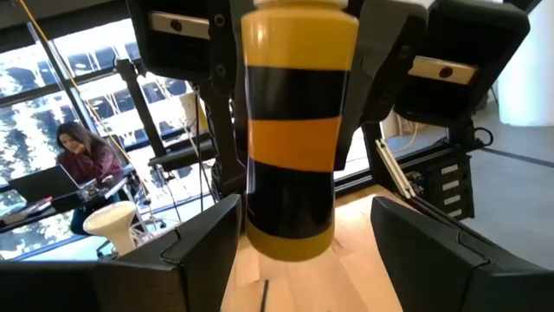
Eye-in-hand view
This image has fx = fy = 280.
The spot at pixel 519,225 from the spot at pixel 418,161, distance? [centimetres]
135.4 cm.
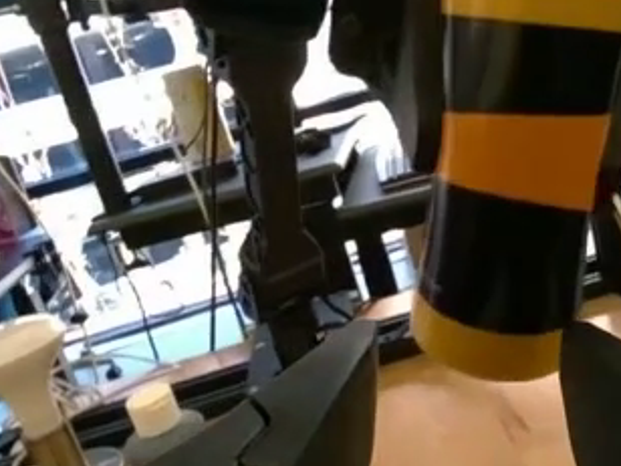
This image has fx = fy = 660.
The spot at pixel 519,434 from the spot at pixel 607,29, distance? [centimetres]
48.6 cm.
